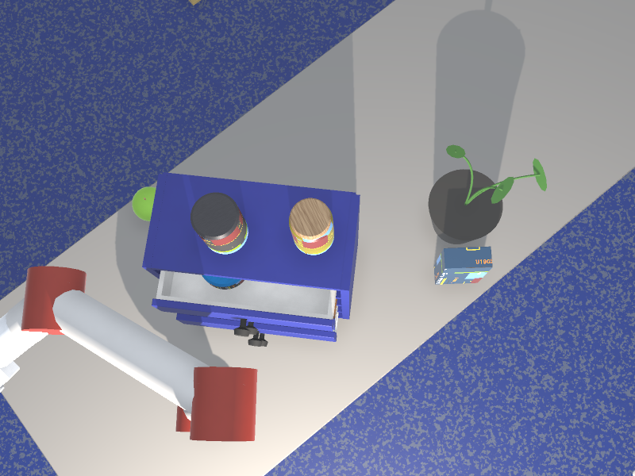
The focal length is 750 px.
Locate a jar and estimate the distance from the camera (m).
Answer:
(312, 226), 1.104 m

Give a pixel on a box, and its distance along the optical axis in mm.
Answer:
(463,265), 1398 mm

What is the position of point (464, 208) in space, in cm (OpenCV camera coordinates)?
(28.8, -5.8, 146.6)

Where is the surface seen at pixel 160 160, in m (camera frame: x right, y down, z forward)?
(-0.490, -0.242, 2.344)

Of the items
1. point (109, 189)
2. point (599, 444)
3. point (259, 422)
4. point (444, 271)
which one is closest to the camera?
point (444, 271)

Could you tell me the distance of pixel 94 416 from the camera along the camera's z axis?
1.532 m

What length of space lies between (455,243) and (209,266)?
1.864 ft

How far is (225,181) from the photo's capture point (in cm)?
124.8

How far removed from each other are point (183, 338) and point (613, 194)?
1.403 meters

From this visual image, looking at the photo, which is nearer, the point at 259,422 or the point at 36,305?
the point at 36,305

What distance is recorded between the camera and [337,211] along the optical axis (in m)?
1.228

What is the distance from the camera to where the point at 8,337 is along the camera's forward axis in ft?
3.688

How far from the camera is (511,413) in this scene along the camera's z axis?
212.4 centimetres

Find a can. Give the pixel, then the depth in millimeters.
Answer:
(219, 223), 1117 millimeters

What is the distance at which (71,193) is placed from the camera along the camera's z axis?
91.76 inches

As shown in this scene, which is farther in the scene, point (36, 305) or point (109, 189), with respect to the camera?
point (109, 189)

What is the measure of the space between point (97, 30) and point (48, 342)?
1271 millimetres

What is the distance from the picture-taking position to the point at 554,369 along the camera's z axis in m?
2.147

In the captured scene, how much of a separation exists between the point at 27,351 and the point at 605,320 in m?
1.561

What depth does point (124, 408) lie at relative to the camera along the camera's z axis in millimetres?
1533
